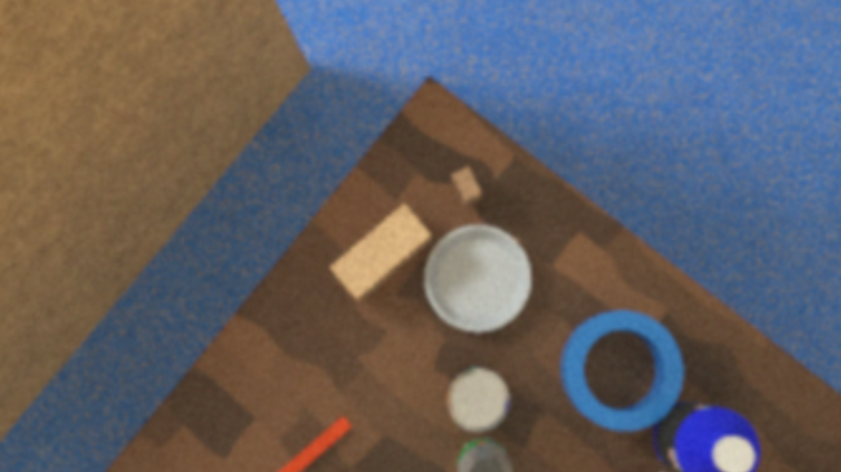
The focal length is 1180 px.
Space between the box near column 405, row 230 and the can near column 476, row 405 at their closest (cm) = 11.4
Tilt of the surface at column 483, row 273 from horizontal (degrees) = 0
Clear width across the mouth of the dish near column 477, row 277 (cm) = 9.5
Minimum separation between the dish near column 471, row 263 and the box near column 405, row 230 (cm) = 0.8
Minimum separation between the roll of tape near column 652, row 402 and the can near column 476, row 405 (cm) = 5.8
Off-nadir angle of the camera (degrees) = 5
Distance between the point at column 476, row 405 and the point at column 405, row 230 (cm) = 18.8
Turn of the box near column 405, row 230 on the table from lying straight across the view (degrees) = 41
